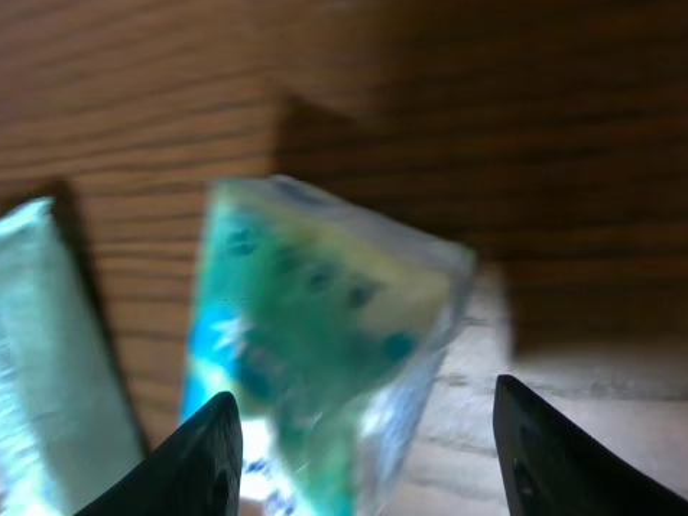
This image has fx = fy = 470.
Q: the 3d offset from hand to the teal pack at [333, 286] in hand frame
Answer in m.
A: 0.004 m to the left; 0.028 m up; 0.007 m forward.
